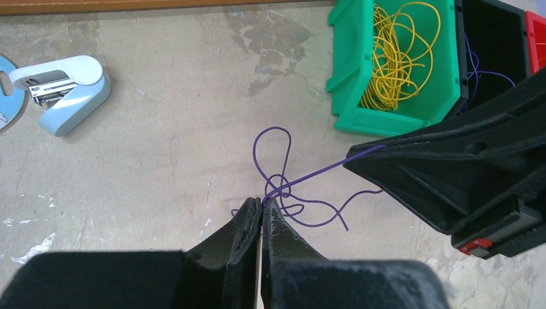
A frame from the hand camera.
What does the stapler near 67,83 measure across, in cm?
6.0 cm.
